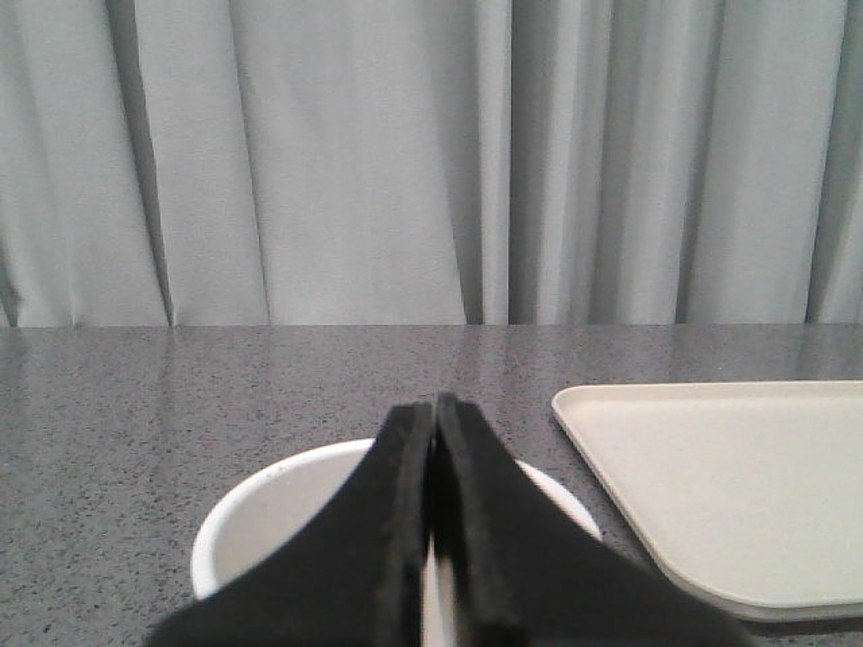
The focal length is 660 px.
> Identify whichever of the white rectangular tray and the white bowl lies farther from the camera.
the white rectangular tray
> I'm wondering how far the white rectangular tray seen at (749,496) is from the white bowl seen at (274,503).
26 cm
